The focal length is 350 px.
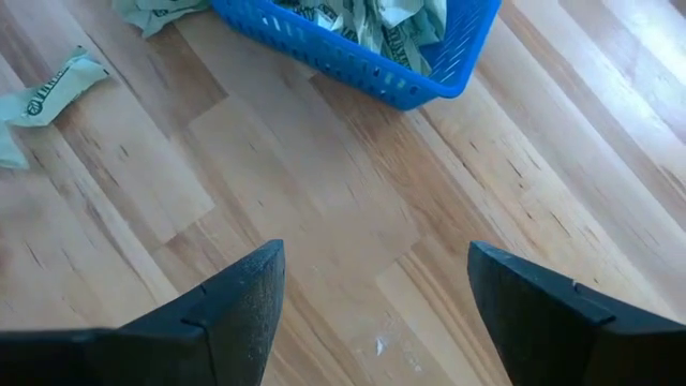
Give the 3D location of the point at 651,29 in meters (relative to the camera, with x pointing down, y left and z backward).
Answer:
(-0.118, -0.216, -0.246)

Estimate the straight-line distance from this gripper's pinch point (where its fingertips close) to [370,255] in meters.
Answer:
0.094

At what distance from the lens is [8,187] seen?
0.612 ft

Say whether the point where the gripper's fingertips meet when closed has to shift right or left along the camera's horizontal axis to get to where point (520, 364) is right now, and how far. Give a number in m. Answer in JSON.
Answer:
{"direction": "right", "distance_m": 0.030}

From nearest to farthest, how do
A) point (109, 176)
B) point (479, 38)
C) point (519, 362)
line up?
point (519, 362)
point (479, 38)
point (109, 176)

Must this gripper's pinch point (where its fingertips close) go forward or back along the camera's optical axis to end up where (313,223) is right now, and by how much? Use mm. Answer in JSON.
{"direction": "forward", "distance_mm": 92}

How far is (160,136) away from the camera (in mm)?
199

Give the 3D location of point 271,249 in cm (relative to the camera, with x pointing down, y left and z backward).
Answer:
(1.6, 2.2, -9.9)

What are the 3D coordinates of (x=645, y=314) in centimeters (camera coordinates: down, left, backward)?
(2.2, -5.4, -6.3)

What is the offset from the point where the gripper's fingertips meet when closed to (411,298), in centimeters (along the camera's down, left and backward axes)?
(4.2, -2.5, -9.0)

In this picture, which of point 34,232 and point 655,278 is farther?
point 655,278

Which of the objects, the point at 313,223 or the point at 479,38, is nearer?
the point at 479,38

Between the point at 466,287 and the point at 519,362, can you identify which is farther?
the point at 466,287

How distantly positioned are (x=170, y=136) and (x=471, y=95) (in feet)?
0.609

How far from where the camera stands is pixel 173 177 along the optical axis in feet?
0.645

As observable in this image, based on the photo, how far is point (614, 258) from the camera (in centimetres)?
21.6

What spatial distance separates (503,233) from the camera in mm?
211

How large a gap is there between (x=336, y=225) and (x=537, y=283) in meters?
0.136

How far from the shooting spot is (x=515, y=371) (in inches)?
3.26

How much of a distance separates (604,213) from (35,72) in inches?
13.92

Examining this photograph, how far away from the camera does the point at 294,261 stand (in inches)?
7.72

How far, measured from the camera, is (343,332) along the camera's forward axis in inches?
7.59

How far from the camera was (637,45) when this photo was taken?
24.3cm

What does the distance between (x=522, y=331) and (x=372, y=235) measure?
0.127 metres

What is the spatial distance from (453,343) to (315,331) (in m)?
0.079

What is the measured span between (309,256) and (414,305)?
66 mm

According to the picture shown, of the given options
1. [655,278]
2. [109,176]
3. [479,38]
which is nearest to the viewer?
[479,38]
